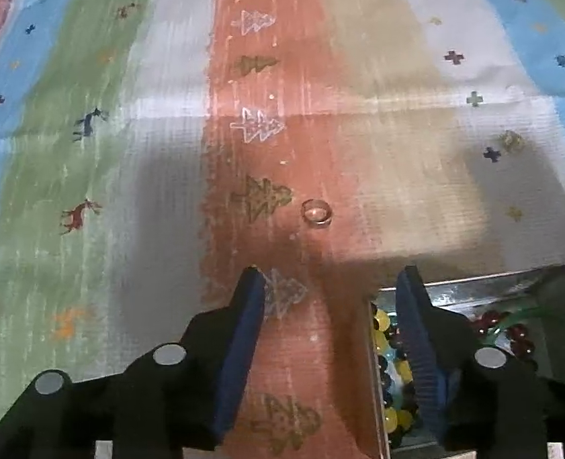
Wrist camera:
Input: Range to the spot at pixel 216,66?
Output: 33.6cm
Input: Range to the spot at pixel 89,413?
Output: 6.7cm
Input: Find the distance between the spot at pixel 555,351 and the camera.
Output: 22.1cm
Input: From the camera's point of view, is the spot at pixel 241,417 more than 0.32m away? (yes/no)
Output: no
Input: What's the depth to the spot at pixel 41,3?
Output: 39.4cm
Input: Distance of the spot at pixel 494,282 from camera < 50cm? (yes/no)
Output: yes
